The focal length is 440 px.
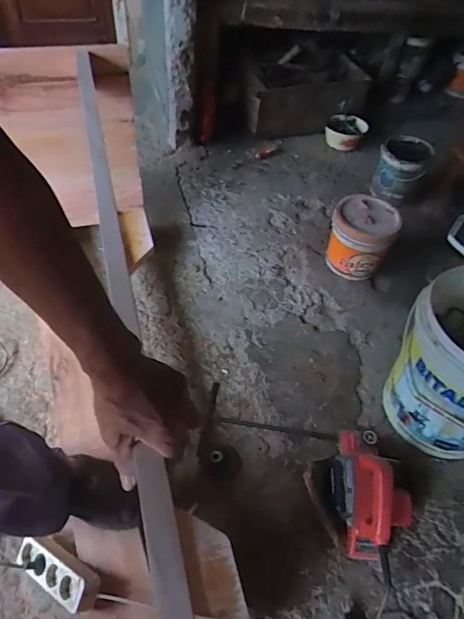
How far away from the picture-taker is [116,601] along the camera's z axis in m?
0.772

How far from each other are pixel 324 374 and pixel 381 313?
28.9cm

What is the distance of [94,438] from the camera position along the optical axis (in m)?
0.962

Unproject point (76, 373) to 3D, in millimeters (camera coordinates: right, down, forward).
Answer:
(-376, 156, 1073)

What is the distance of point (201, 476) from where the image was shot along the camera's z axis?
1.001 metres

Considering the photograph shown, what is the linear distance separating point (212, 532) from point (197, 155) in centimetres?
141.9

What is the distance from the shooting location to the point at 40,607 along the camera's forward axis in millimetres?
845

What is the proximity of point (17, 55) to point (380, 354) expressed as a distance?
1.168 m

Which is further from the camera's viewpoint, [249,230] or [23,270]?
[249,230]

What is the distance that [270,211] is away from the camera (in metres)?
1.617

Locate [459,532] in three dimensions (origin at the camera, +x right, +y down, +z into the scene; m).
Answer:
(0.494, 0.485, 0.961)

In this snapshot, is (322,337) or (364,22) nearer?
(322,337)

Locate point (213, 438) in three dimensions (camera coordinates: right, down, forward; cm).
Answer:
(-4.4, 30.7, 104.9)

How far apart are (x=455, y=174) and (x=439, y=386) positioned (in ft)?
3.047

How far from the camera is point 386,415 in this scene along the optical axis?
111.8 cm

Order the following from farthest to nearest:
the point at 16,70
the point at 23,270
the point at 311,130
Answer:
1. the point at 311,130
2. the point at 16,70
3. the point at 23,270

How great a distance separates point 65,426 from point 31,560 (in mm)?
260

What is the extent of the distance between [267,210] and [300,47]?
81.1 centimetres

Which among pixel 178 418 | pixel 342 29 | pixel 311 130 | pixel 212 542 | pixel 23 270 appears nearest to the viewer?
pixel 23 270

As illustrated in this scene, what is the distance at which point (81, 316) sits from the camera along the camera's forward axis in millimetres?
390

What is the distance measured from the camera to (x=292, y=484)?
3.269 ft

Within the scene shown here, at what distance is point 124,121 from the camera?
1.213m
